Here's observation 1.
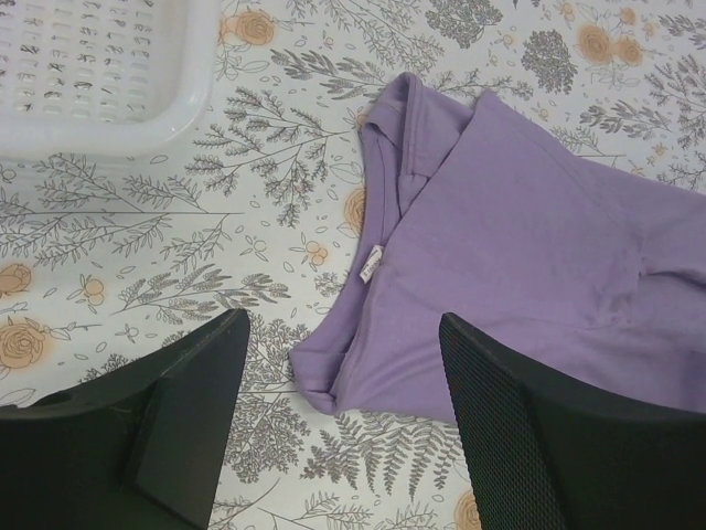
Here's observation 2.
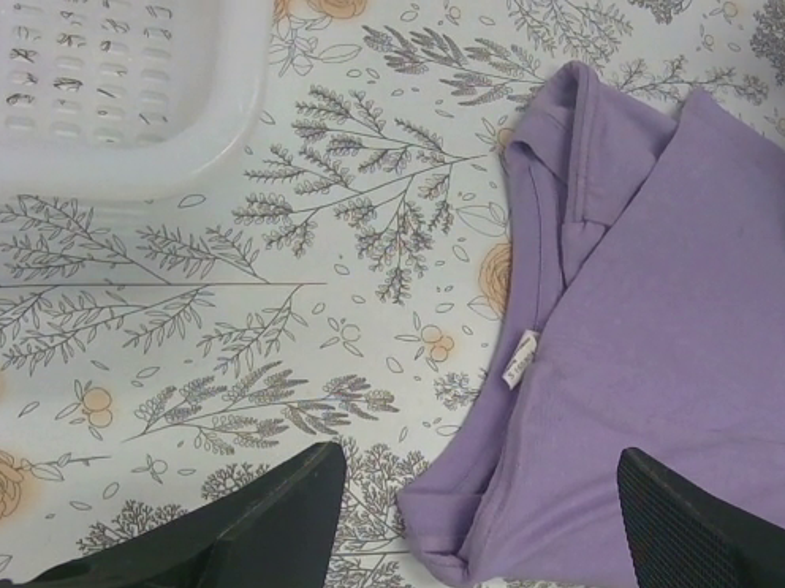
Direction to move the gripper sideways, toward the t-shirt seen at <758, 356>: right.
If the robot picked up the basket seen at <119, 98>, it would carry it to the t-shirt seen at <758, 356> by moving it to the right in the frame.
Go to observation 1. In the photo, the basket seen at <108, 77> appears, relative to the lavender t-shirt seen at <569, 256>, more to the left.
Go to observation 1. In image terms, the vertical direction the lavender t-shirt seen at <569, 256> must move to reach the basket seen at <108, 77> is up.
